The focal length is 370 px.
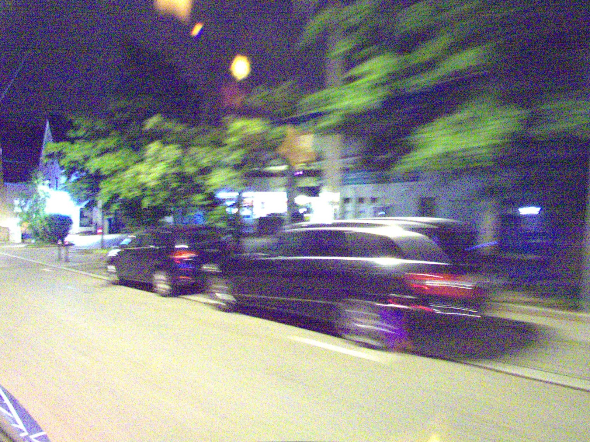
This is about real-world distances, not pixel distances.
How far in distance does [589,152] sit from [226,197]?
9.17 m

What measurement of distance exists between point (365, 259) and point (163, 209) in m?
13.2

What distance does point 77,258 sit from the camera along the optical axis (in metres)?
17.5

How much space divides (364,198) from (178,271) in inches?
718

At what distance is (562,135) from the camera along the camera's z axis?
511 cm

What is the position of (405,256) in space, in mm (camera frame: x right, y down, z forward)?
(1263, 402, 4202)

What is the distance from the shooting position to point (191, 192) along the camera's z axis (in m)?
12.4

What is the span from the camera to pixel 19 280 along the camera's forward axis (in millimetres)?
10846

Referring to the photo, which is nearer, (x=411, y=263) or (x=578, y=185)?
(x=411, y=263)

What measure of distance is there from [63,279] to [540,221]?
19.3 meters

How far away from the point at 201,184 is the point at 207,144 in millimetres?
1428

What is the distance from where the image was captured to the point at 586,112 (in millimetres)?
4490

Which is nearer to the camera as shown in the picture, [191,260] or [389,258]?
[389,258]

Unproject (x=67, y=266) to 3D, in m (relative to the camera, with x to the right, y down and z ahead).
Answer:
(-8.53, 1.67, 13.93)

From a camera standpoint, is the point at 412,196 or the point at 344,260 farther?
the point at 412,196

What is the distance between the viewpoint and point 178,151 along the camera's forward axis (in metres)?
10.8

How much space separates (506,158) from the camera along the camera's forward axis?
610 centimetres

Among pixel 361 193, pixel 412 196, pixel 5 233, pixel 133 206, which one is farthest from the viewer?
pixel 5 233

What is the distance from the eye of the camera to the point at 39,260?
16.9 meters

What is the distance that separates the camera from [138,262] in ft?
27.5

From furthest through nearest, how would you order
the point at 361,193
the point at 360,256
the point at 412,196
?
the point at 361,193 > the point at 412,196 > the point at 360,256

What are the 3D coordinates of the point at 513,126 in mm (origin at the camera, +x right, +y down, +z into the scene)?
(2814, -1188, 4686)

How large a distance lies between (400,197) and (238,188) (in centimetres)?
1439
